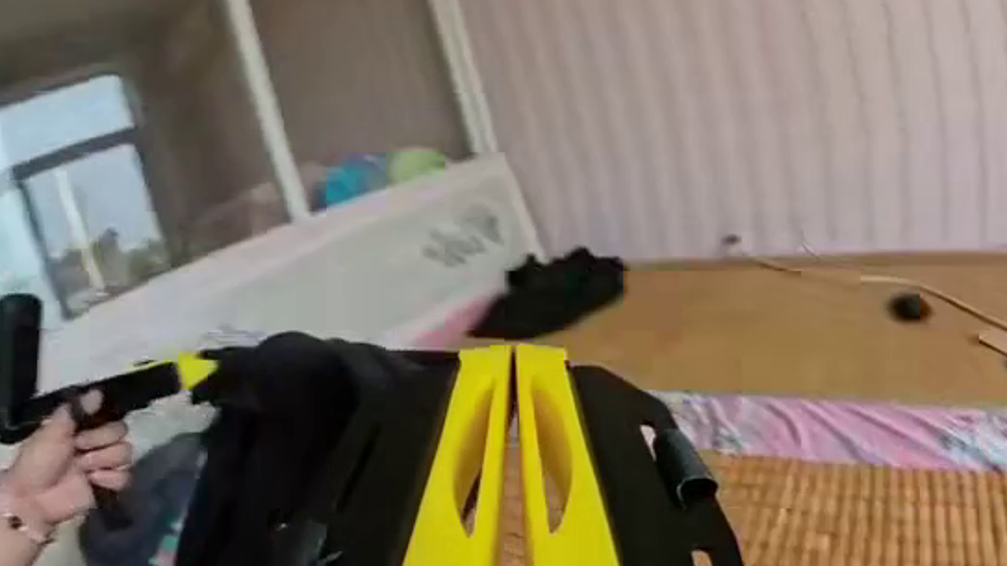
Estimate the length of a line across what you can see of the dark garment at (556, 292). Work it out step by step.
True span ≈ 44.9 cm
Opposite edges: (490, 307), (624, 277)
Apparent span = sqrt((624 - 490)^2 + (307 - 277)^2) = 137 px
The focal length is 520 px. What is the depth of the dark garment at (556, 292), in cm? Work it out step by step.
Depth = focal length * true span / apparent span = 520 * 44.9 / 137 = 170.4 cm
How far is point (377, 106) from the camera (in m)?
1.872
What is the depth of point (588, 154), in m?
1.763
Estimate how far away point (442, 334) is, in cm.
165.9
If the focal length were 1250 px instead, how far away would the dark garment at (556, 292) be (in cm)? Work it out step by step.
Depth = focal length * true span / apparent span = 1250 * 44.9 / 137 = 409.7 cm
